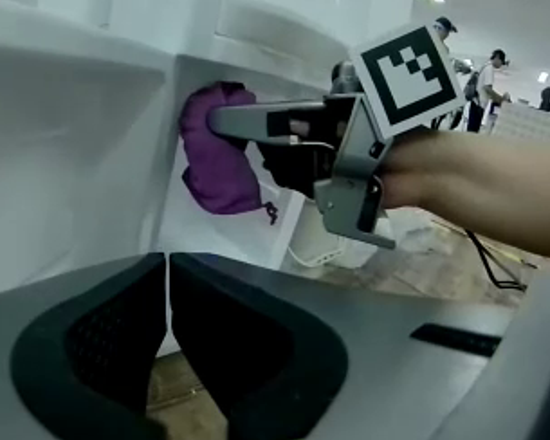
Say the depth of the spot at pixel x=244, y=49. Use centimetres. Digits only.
19.7

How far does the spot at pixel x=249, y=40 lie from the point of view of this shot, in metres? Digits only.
0.194

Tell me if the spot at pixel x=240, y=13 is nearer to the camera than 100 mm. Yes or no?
No

